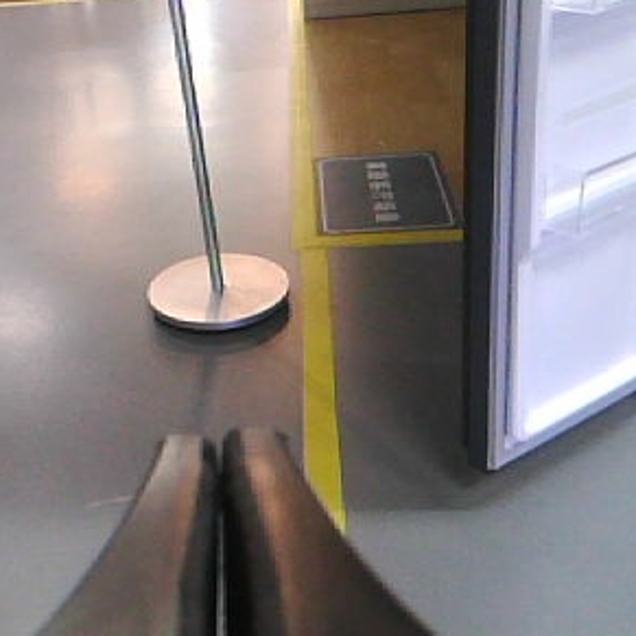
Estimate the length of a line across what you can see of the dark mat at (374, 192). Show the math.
Physical span ≈ 28.7 cm
Edge pixels: (319, 194), (446, 190)
Apparent span = √((446 - 319)² + (194 - 190)²) = 127 px
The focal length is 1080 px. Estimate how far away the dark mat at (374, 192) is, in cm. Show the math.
Distance from the camera = focal length · physical span / apparent span = 1080 · 28.7 / 127 = 244.1 cm
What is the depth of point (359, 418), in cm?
168.1
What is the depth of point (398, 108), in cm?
297.7
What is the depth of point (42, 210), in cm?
257.8
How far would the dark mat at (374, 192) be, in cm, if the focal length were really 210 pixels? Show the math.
Distance from the camera = focal length · physical span / apparent span = 210 · 28.7 / 127 = 47.5 cm
